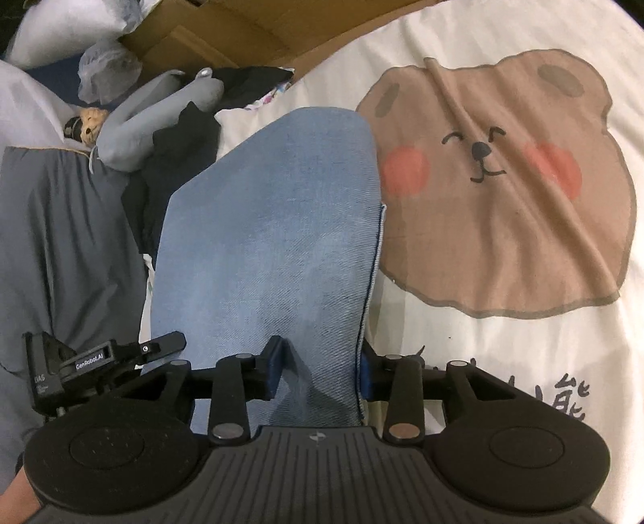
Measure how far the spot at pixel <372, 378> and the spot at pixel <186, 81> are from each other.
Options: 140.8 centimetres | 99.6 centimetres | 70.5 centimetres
70.5 centimetres
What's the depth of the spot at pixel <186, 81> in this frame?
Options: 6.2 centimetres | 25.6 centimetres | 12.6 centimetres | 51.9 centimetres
51.9 centimetres
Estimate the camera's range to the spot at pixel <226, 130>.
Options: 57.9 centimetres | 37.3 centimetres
37.3 centimetres
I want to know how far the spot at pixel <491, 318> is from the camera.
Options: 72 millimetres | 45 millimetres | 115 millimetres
115 millimetres
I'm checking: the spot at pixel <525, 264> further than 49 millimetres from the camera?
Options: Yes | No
Yes
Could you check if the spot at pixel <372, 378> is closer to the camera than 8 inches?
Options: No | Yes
Yes
